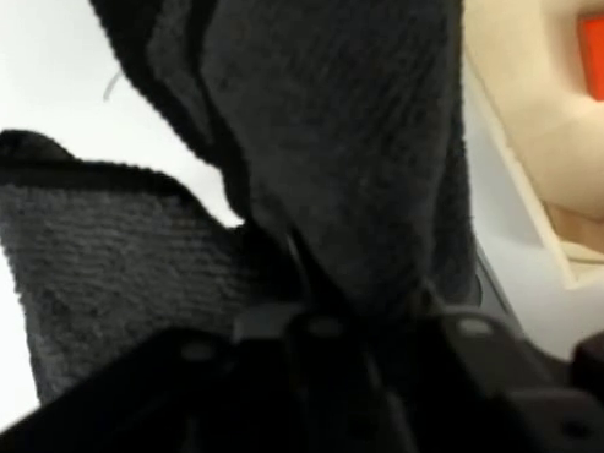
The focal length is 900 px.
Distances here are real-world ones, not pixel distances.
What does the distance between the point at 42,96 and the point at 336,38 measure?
0.297 meters

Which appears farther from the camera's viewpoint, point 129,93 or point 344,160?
point 129,93

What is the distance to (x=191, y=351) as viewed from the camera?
0.391 ft

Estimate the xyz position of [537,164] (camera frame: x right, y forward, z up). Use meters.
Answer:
(0.090, 0.365, 0.024)

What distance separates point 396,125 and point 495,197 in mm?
246

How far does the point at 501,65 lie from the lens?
1.181 feet

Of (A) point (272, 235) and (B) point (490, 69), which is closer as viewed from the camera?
(A) point (272, 235)

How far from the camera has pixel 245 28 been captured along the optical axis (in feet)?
0.427

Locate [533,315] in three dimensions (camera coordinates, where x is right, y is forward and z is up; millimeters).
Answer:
(91, 377, -35)

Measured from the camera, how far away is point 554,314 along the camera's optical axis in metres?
0.375

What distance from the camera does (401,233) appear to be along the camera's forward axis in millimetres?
135

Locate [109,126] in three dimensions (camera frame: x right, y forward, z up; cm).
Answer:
(-8.6, 39.4, 4.5)

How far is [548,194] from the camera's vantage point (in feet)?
1.200

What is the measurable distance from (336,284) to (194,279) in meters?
0.026

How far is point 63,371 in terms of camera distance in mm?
159

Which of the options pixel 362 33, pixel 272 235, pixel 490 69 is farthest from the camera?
pixel 490 69

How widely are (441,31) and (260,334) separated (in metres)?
0.052

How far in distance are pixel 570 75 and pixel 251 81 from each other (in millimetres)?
251

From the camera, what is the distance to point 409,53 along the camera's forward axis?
0.130 metres

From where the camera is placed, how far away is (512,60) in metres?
0.359

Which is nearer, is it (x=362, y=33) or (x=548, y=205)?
(x=362, y=33)

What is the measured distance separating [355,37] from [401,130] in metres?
0.015

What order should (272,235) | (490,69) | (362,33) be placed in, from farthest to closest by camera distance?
(490,69), (272,235), (362,33)
